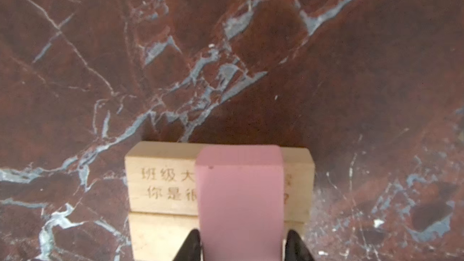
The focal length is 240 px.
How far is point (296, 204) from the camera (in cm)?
9.6
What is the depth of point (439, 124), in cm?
9.9
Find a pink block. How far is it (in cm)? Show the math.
Position in the image: (240, 176)
Edges: (200, 230), (283, 230)
Span in pixels = 283 - 200 = 83 px
Physical span ≈ 2.9 cm
Distance = focal length * physical span / span in pixels = 240 * 2.9 / 83 = 8.4 cm
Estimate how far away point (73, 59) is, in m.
0.10
